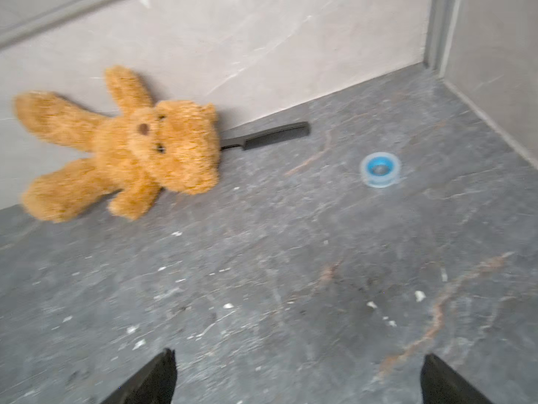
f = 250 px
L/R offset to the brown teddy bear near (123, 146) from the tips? 11.1 inches to the left
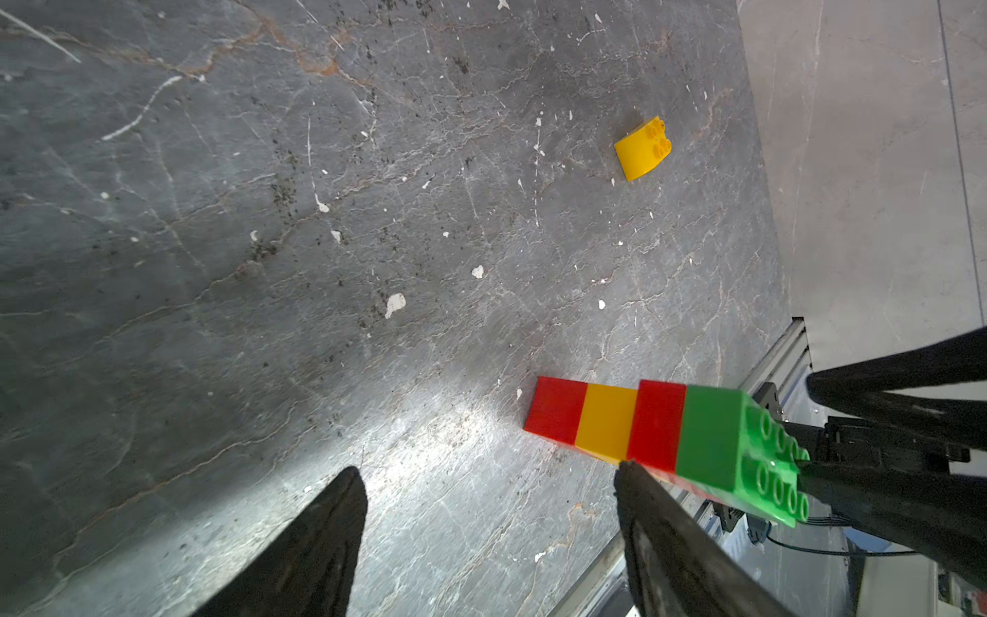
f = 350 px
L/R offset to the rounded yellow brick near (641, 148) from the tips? 4.8 inches to the right
